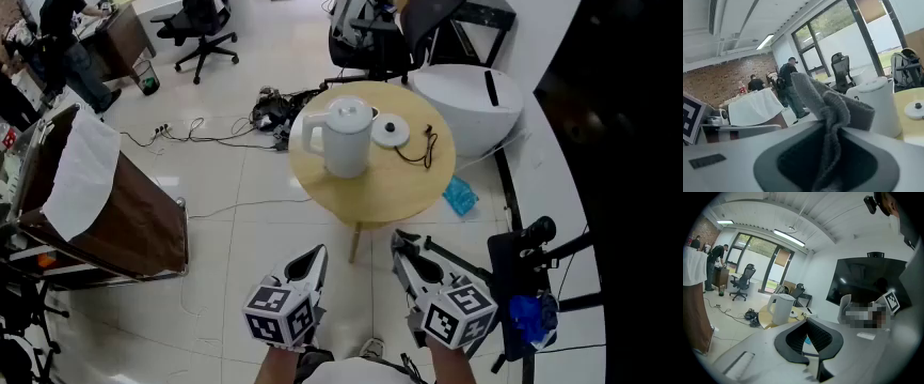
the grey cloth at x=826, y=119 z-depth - 0.1 m
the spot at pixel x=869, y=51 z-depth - 2.4 m
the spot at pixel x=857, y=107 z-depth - 0.1 m
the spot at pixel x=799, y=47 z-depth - 4.2 m
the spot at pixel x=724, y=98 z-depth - 3.8 m
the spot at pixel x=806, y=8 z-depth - 2.7 m
